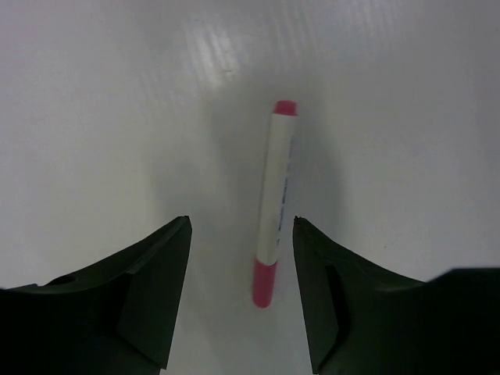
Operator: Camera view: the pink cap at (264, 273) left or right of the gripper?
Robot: right
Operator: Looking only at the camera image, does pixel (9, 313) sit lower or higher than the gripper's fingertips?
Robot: lower
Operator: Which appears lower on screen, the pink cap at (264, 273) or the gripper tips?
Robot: the pink cap at (264, 273)
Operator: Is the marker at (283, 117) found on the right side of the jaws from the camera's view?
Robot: yes
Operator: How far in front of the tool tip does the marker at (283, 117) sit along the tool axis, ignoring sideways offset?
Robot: 4.8 cm
